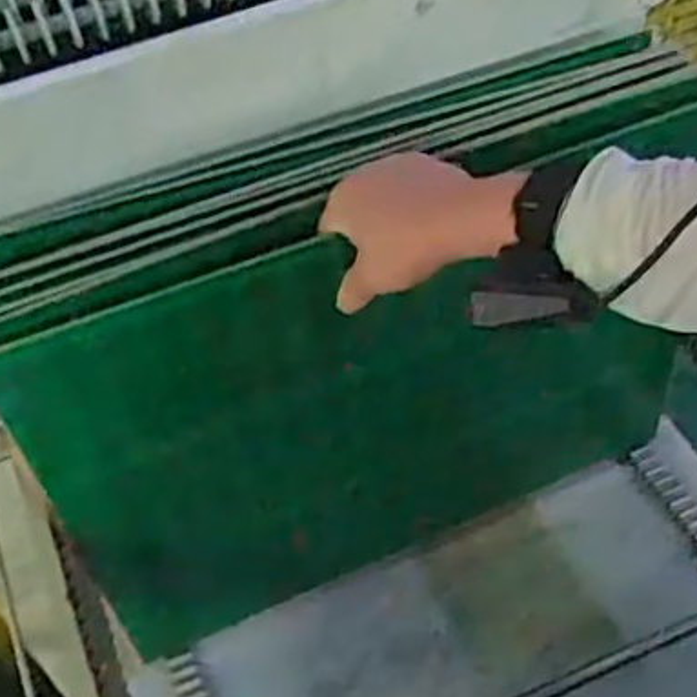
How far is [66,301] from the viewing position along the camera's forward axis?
26.92 inches

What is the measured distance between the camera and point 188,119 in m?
0.79

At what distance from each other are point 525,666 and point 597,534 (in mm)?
153

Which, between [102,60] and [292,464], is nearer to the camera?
[102,60]

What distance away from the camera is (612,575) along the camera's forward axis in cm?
97.5

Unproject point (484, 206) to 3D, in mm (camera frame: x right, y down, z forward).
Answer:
(83, -85, 640)

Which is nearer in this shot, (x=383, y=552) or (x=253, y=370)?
(x=253, y=370)

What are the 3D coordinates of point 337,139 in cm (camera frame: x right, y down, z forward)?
(-0.8, -15.1, 77.4)

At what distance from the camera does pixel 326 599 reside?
97.4cm

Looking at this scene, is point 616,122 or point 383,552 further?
point 383,552

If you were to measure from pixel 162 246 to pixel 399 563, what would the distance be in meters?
0.43

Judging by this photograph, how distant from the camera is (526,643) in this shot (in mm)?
945

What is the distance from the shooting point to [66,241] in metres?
0.73

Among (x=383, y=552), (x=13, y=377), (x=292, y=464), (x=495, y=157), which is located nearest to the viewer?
(x=13, y=377)

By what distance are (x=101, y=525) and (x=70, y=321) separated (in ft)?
0.70

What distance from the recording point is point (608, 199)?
0.59 metres

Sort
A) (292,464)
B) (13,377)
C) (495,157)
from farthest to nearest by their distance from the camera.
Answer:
(292,464) > (495,157) > (13,377)

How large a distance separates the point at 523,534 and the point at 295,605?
0.23m

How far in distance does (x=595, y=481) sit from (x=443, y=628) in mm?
217

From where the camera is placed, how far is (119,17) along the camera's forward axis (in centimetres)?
81.1

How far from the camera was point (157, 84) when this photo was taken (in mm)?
757

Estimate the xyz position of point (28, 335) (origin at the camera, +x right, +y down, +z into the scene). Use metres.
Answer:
(-0.201, -0.007, 0.663)

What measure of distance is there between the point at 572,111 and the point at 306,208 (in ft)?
0.70
